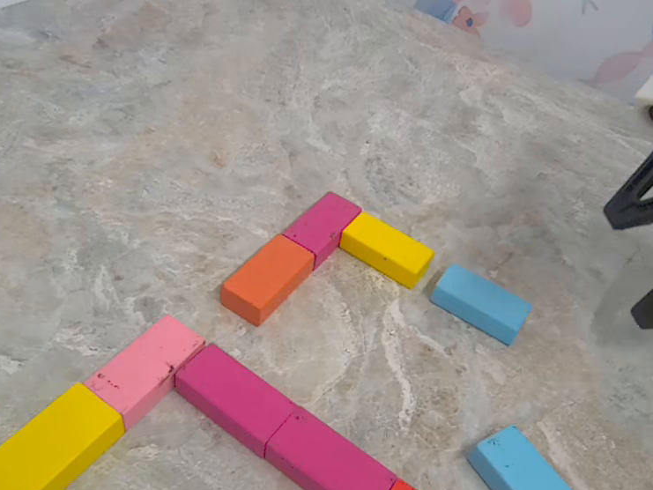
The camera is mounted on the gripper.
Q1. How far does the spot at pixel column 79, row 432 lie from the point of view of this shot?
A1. 26.7 cm

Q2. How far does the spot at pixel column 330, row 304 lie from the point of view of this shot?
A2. 36.9 cm

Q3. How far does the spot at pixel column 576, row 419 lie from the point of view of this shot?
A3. 33.2 cm

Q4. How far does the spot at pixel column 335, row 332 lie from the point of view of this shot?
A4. 35.4 cm

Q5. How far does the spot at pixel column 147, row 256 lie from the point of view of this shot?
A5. 37.8 cm

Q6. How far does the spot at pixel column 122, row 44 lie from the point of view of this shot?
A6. 56.4 cm

